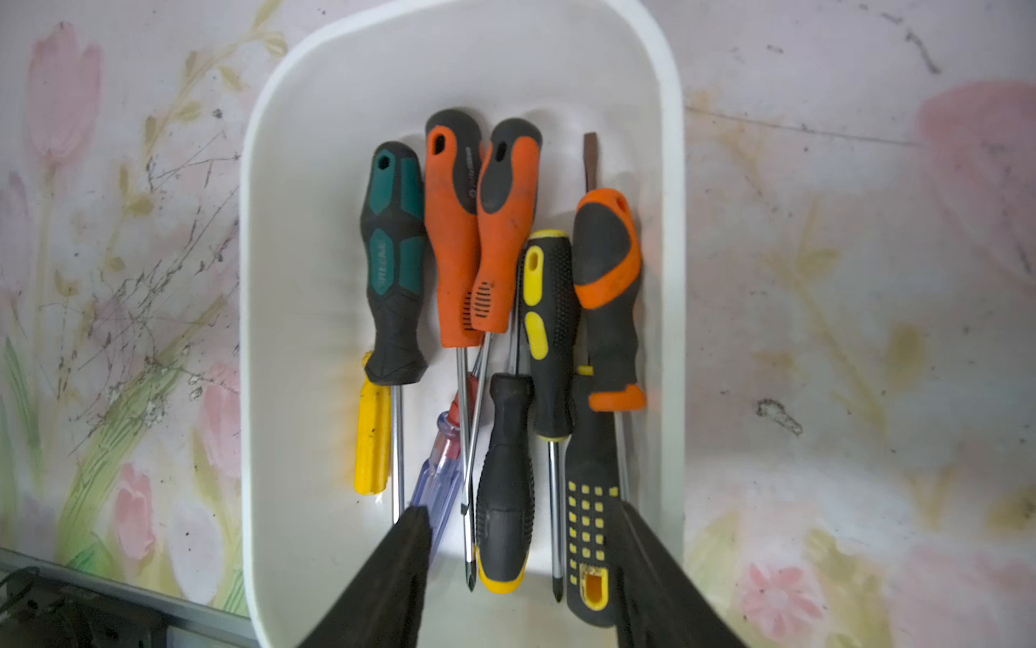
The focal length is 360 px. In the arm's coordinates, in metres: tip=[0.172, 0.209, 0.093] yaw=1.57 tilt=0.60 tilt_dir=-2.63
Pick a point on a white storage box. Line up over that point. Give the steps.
White storage box: at (566, 63)
Spot straight below the gripper: (562, 451)
Offset right in the image ~ 0.007 m
Offset up in the image ~ 0.143 m
Image right, in the arm's axes = (cos(yaw), sin(yaw)) = (cos(1.57), sin(1.57)) = (0.001, 1.000)
Image up, in the arm's axes = (-sin(yaw), cos(yaw)) = (-1.000, 0.001)
Move = offset right * image right + offset up * image up = 0.007 * (0.001, 1.000) + 0.143 * (-1.000, 0.001) = (-0.143, 0.007) m
New position = tip + move = (0.172, 0.209) + (-0.143, 0.007) = (0.029, 0.216) m
Length of the move = sqrt((-0.143)**2 + 0.007**2) = 0.143 m
Lined up before moving (within 0.02 m)? 0.143 >= 0.02, so no
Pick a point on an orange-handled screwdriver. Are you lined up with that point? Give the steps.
Orange-handled screwdriver: at (451, 131)
Spot straight below the gripper: (562, 451)
Offset right in the image ~ -0.046 m
Offset up in the image ~ 0.130 m
Image right, in the arm's axes = (cos(yaw), sin(yaw)) = (cos(1.57), sin(1.57)) = (0.001, 1.000)
Image up, in the arm's axes = (-sin(yaw), cos(yaw)) = (-1.000, 0.001)
Move = offset right * image right + offset up * image up = -0.046 * (0.001, 1.000) + 0.130 * (-1.000, 0.001) = (-0.130, -0.046) m
New position = tip + move = (0.172, 0.209) + (-0.130, -0.046) = (0.042, 0.163) m
Length of the move = sqrt((-0.130)**2 + (-0.046)**2) = 0.138 m
Lined up (within 0.02 m)? 0.138 >= 0.02, so no
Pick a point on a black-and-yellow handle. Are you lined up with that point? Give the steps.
Black-and-yellow handle: at (548, 293)
Spot straight below the gripper: (562, 451)
Offset right in the image ~ -0.003 m
Offset up in the image ~ 0.062 m
Image right, in the arm's axes = (cos(yaw), sin(yaw)) = (cos(1.57), sin(1.57)) = (0.001, 1.000)
Image up, in the arm's axes = (-sin(yaw), cos(yaw)) = (-1.000, 0.001)
Move = offset right * image right + offset up * image up = -0.003 * (0.001, 1.000) + 0.062 * (-1.000, 0.001) = (-0.062, -0.003) m
New position = tip + move = (0.172, 0.209) + (-0.062, -0.003) = (0.110, 0.206) m
Length of the move = sqrt((-0.062)**2 + (-0.003)**2) = 0.062 m
Lined up (within 0.02 m)? 0.062 >= 0.02, so no
